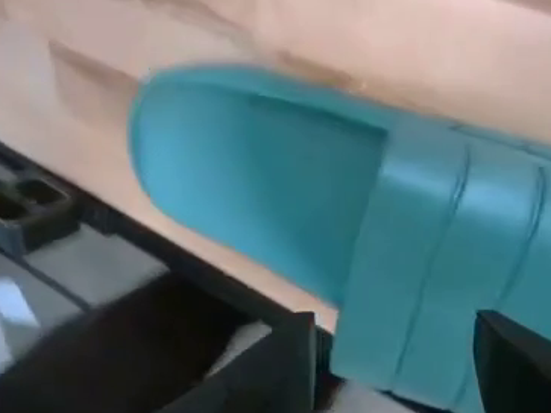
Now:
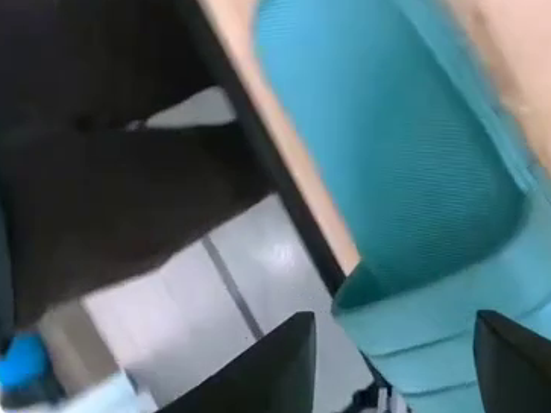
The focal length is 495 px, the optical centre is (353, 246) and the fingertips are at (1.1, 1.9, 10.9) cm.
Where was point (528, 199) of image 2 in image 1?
[392, 129]
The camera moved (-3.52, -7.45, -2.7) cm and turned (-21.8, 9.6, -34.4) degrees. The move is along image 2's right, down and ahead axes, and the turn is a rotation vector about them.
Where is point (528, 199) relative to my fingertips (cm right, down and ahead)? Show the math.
Same point in image 1: (392, 129)
Lens distortion: small
With the camera's turn undone = (392, 129) rotated by (21.8, -9.6, 34.4) degrees = (443, -59)
Shift in y = -59 - 199 = -258 px
Pixels from centre = -59 - 246 = -305 px
Depth = (focal length × move down - pixels from centre × move ahead) / shift = (495 × (-7.45) - (-305) × (-2.7)) / (-258) = (-3687.75 - 823.5) / (-258) = -4511.25 / (-258) = 17.5 cm
Right of the camera = (x - centre x) × depth / focal length = (528 - 353) × 17.5 / 495 = 6.2 cm
Down from the camera = (y - centre y) × depth / focal length = (199 - 246) × 17.5 / 495 = -1.7 cm
Offset = (right, down, depth) - fingertips = (6.2, -1.7, 17.5) - (1.1, 1.9, 10.9) = (5.1, -3.6, 6.6) cm
Between the fingers? no
